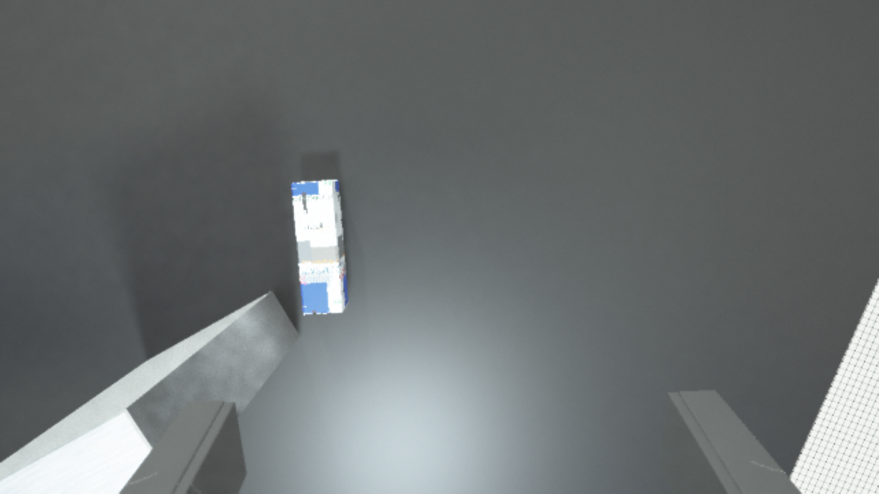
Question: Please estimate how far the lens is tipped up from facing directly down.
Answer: 8 degrees

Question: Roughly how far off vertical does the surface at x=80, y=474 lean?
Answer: 90 degrees

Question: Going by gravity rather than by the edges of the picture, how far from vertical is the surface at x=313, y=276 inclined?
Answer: 90 degrees

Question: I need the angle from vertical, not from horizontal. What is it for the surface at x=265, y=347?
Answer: 0 degrees

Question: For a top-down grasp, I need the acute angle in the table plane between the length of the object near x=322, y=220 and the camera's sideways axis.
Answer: 87 degrees

